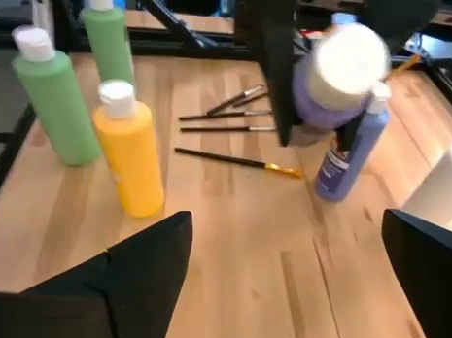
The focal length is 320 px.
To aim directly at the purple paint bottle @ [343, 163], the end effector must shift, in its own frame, down.
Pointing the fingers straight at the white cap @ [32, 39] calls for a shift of 23 cm left and 7 cm up.
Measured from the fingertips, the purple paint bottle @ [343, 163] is 27 cm away.
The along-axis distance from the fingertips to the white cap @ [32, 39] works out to 22 cm.
